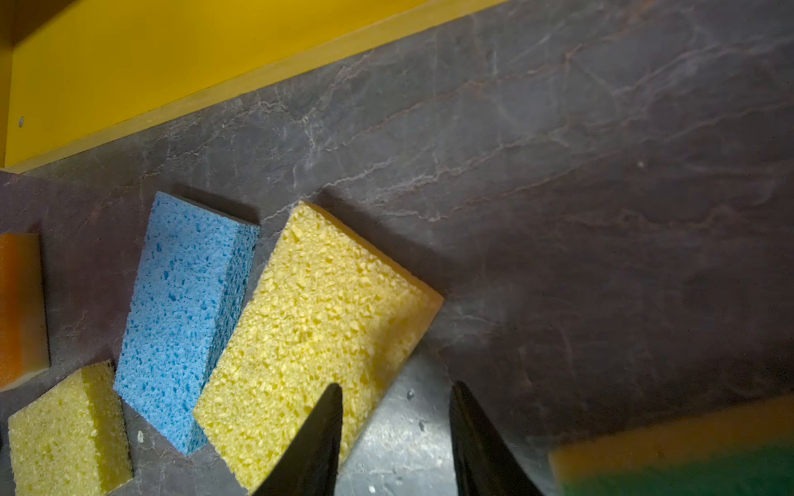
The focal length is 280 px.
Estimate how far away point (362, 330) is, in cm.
11.0
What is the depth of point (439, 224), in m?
0.118
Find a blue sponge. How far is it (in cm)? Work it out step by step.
Position in the image: (197, 257)
Opposite edges: (157, 429), (207, 209)
Size in pixels = √((207 − 157)² + (429 − 209)²) = 226 px
True size ≈ 12.1 cm
Distance = focal length × true size ÷ size in pixels = 280 × 12.1 ÷ 226 = 15.0 cm
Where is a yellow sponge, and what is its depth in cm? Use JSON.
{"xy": [337, 317], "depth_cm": 11.4}
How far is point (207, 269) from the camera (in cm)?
15.1
